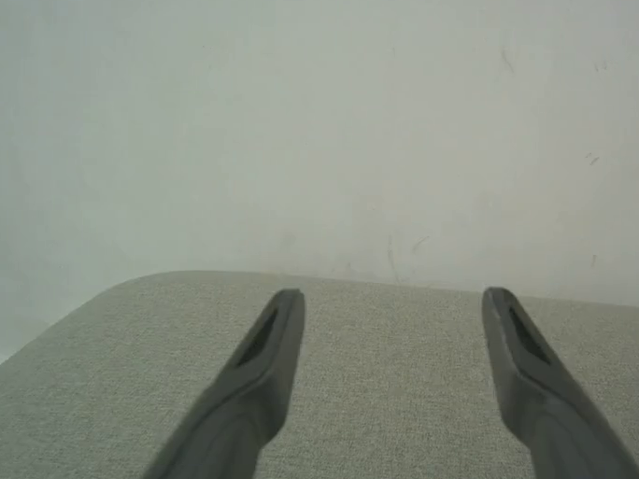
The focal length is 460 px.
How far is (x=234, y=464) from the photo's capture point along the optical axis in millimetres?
72

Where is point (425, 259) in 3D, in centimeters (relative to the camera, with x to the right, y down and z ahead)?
(14.1, 2.7, 60.5)

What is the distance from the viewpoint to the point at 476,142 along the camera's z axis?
20.57 inches

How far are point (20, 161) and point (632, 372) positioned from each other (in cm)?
78.7

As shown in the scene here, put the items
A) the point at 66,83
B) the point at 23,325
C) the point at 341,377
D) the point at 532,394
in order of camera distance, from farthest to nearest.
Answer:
the point at 23,325 > the point at 66,83 > the point at 341,377 > the point at 532,394

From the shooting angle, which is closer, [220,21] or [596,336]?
[596,336]

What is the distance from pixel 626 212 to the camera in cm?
50.2

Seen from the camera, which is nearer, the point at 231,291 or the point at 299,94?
the point at 231,291

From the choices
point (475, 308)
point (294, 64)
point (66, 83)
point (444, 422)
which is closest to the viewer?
point (444, 422)

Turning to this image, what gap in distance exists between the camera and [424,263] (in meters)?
0.608

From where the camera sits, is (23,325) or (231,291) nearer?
(231,291)

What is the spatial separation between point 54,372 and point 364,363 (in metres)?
0.237

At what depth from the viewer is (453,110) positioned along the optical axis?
1.694 feet

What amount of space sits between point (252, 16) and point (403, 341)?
1.327 ft

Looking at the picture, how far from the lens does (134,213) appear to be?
697 mm

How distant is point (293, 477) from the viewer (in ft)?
0.847

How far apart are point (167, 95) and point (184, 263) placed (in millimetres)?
236

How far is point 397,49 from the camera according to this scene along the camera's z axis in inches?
20.02

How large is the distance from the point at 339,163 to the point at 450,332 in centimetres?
28.4

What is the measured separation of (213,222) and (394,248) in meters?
0.251

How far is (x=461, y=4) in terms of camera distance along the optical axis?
47.0 cm

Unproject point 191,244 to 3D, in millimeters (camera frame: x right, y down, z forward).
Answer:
(-177, 7, 694)

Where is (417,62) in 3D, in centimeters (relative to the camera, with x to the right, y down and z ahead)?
(10.9, -20.1, 50.7)
